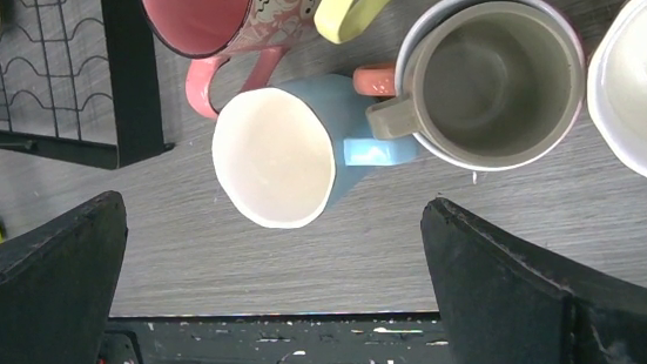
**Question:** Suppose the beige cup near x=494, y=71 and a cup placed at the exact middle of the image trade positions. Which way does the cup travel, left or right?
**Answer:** right

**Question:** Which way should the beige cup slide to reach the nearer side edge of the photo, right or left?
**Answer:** right

